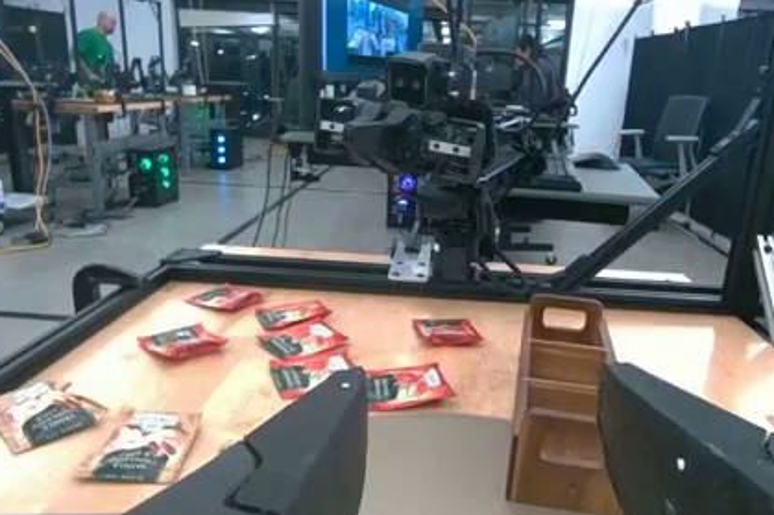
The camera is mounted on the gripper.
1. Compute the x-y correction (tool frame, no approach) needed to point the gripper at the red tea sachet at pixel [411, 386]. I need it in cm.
2.2 cm to the left and 21.3 cm down to line up with the red tea sachet at pixel [411, 386].
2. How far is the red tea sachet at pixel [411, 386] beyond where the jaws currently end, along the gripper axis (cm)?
35.8 cm ahead.
